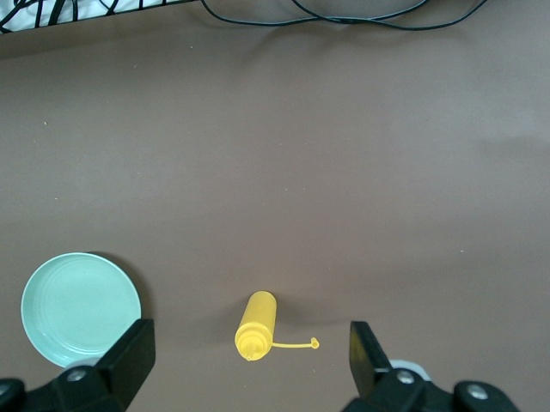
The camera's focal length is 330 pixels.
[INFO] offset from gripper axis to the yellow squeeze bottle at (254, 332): left 0.015 m and down 0.123 m
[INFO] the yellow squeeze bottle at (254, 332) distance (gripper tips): 0.266 m
